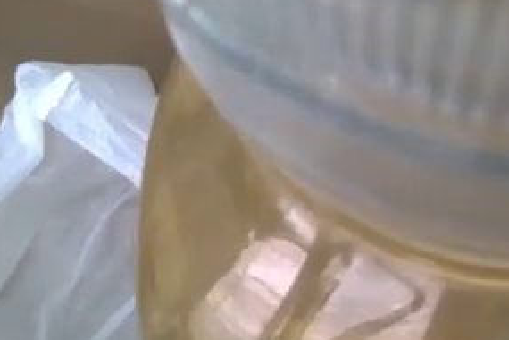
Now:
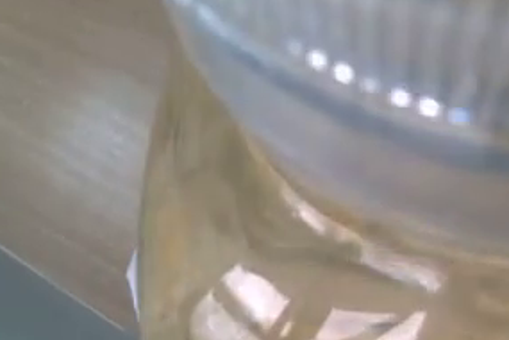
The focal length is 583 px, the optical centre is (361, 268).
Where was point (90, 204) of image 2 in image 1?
out of view
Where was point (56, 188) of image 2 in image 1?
out of view
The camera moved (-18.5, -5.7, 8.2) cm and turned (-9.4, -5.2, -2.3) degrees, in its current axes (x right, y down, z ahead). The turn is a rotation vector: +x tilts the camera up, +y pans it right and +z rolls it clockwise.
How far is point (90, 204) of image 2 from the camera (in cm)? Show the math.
In image 1: out of view, so can't triangulate
Depth ≈ 45.6 cm
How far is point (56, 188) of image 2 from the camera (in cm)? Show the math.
In image 1: out of view, so can't triangulate
Depth ≈ 46.7 cm
